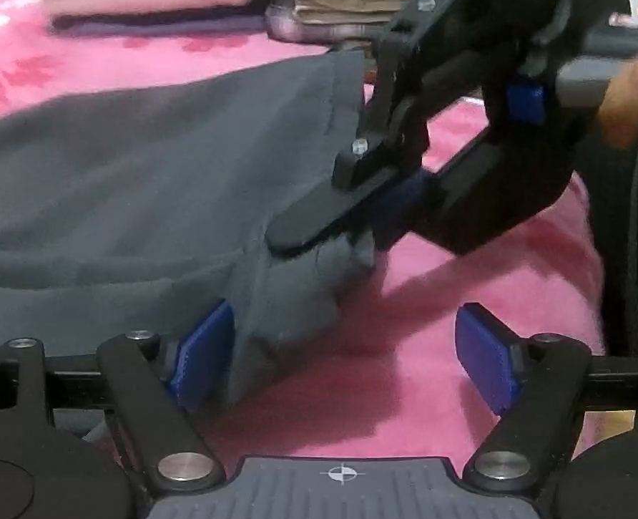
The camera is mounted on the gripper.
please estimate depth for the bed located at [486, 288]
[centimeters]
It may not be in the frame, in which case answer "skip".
20.5 centimetres

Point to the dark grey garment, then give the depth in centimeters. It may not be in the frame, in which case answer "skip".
[71, 173], 26.5 centimetres

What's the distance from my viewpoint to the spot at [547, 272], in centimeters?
21.2 centimetres

